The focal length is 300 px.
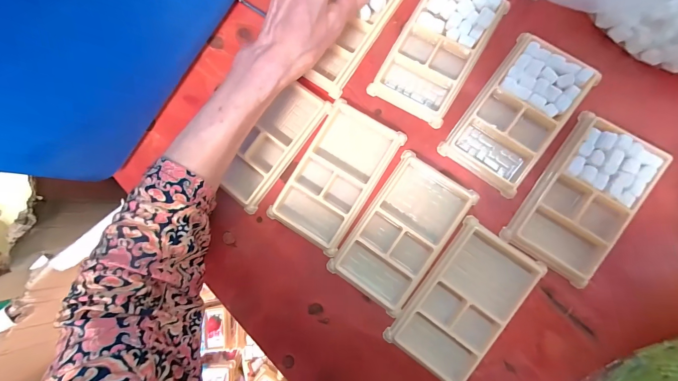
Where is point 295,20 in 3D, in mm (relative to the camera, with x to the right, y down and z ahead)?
(-34, -132, 232)

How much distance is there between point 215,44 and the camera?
0.335 m

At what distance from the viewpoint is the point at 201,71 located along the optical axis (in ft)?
1.117

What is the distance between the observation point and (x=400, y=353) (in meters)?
0.280

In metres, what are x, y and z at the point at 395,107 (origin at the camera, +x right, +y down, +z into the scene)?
(0.057, -0.083, 0.300)

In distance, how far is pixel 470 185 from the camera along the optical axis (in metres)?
0.285

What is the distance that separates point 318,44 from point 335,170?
0.111m

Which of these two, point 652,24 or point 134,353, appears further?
point 652,24

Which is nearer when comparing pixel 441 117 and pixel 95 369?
pixel 95 369

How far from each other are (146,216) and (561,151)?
1.135 ft

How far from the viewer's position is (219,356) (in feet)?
1.811

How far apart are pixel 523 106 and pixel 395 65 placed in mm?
125

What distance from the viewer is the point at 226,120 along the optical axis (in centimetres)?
22.8

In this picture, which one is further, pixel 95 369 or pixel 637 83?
pixel 637 83

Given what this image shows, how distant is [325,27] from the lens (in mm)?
244

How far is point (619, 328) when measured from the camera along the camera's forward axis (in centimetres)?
25.6

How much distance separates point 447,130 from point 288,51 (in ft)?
0.533

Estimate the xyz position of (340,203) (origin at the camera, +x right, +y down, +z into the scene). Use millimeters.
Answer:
(2, 13, 293)

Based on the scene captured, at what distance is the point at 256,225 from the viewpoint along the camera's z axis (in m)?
0.307

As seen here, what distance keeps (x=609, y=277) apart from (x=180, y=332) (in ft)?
1.177

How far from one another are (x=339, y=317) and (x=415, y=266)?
8.8cm
